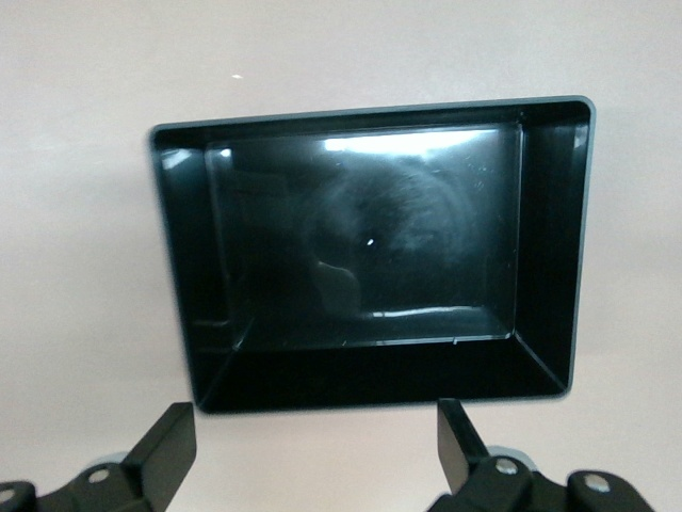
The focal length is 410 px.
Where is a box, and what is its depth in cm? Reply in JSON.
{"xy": [373, 257], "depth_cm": 42.0}
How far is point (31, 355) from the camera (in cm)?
45.6
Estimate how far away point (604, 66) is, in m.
0.375
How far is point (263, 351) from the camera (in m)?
0.439
